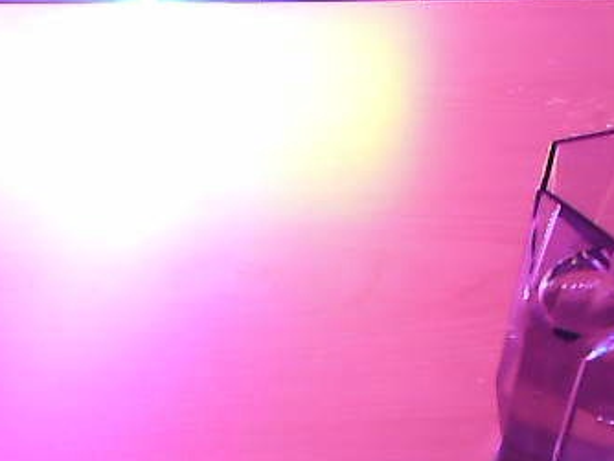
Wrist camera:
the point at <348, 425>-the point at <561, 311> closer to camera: The point at <561, 311>
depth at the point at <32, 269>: 37 cm
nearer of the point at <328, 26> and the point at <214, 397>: The point at <214, 397>
